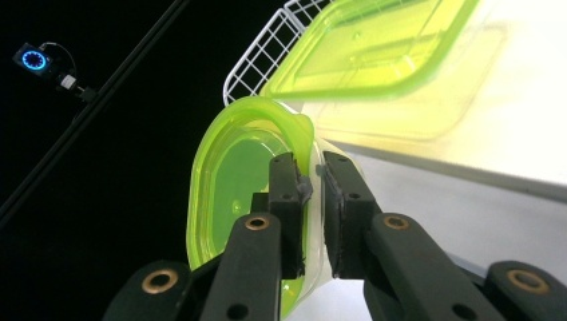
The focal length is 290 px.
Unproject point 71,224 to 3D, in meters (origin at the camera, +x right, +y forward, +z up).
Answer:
(-0.747, 1.019, -0.226)

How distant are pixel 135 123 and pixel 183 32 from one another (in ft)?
1.258

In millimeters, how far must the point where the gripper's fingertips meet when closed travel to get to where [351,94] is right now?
60

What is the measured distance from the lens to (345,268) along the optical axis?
0.079 metres

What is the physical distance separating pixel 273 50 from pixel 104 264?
105.5 centimetres

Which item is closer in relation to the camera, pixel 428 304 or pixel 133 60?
pixel 428 304

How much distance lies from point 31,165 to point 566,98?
4.158ft

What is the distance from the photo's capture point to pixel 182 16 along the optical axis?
1071mm

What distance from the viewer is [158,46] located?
105.3cm

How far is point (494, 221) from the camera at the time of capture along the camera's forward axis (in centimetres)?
28.3

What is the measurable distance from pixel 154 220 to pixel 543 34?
48.53 inches

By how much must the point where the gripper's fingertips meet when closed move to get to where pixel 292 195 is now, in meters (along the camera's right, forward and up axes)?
(-0.006, -0.031, -0.003)

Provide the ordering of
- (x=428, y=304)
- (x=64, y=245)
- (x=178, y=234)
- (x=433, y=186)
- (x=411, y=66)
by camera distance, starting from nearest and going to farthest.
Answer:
(x=428, y=304), (x=411, y=66), (x=433, y=186), (x=64, y=245), (x=178, y=234)

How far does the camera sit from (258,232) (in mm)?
69

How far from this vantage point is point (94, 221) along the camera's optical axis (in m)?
1.050

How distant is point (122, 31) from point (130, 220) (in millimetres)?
687

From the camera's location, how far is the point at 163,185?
1149 millimetres

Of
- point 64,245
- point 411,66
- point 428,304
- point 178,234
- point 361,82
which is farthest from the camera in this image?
point 178,234

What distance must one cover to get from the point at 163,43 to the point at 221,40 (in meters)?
0.217

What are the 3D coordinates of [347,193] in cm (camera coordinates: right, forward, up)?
(1.7, 7.9, -0.9)

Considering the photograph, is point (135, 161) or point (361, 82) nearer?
point (361, 82)

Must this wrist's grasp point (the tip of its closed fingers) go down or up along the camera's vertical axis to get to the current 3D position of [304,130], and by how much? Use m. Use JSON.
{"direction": "up", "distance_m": 0.020}

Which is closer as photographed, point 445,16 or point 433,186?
point 445,16

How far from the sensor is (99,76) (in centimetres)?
100.2

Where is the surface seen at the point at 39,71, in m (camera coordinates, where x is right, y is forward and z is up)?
(-0.775, 0.918, 0.282)

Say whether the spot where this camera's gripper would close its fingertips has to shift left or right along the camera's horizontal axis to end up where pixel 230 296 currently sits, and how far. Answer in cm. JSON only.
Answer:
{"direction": "left", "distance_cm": 1.8}

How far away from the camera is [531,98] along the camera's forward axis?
0.439 feet
